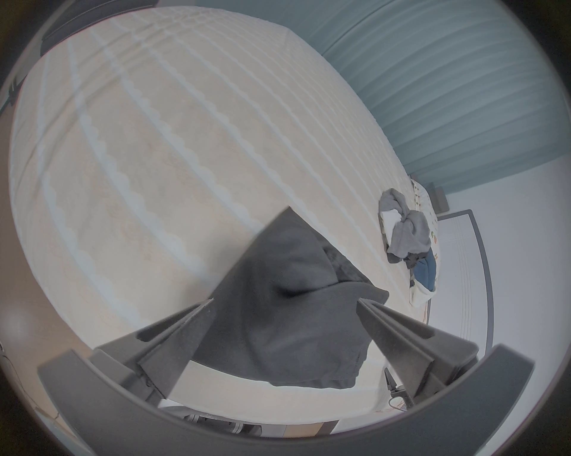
1. In the actual world, the surface at (310, 226) is how far from the surface at (400, 267)?
Approximately 45 centimeters
2. Along the viewing direction, how far away is the surface at (260, 350)?
Approximately 14 centimeters
3. Compare the depth of the surface at (300, 299) and the surface at (364, 159); which is closer to the camera?
The surface at (300, 299)
4. Which of the surface at (398, 250) and the surface at (310, 226) is at the front, depth-wise?
The surface at (310, 226)
